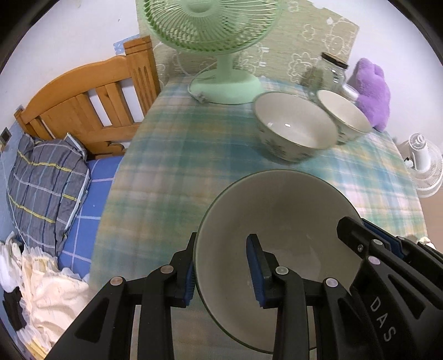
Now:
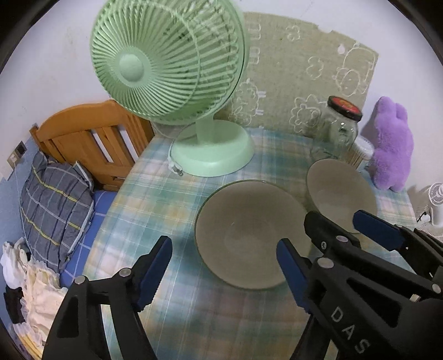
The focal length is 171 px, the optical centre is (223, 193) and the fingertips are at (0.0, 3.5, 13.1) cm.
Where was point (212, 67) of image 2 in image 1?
[261, 11]
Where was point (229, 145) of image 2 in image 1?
[245, 84]
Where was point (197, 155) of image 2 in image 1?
[218, 89]
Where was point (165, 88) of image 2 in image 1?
[225, 18]
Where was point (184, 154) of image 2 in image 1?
[206, 88]
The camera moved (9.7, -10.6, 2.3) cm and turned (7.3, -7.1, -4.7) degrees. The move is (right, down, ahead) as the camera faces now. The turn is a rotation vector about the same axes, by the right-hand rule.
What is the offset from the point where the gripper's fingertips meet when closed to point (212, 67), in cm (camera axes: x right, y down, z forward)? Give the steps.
Same point in image 1: (261, 11)
Lens distortion: too large to triangulate
Estimated depth ≈ 12.4 cm
Right of the camera ≈ -1.0 cm
Down from the camera ≈ -11.5 cm
From the fingertips = (right, down, depth) − fingertips = (-1.0, -11.5, 12.4) − (0.0, 3.5, 13.1) = (-1.0, -15.0, -0.7) cm
Between the fingers? no
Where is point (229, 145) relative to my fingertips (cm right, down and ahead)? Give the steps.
Same point in image 1: (245, 84)
Lens distortion: too large to triangulate
Estimated depth ≈ 32.0 cm
Right of the camera ≈ 1.1 cm
Down from the camera ≈ -9.2 cm
From the fingertips = (right, down, depth) − fingertips = (1.1, -9.2, 32.0) − (0.0, 3.5, 13.1) = (1.1, -12.7, 18.9) cm
Between the fingers? no
